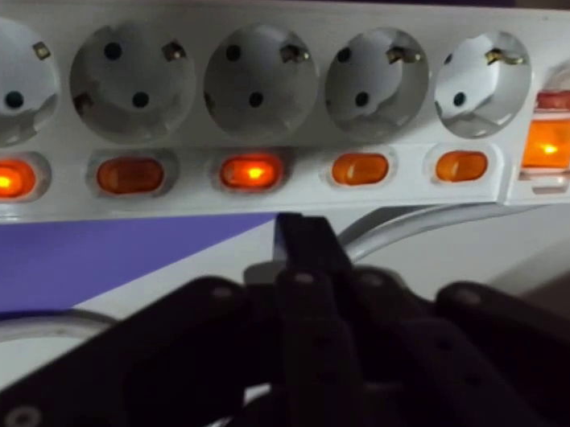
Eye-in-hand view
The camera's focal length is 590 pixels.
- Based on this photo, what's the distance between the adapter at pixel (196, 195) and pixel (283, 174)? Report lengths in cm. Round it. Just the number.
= 3
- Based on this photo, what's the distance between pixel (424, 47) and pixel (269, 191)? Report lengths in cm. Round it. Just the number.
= 7
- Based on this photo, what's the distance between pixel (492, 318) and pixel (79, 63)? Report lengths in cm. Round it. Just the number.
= 14
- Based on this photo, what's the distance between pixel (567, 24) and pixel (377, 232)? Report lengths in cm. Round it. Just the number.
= 11
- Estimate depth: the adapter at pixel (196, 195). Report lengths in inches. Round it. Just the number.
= 8
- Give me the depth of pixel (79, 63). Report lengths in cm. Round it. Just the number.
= 18
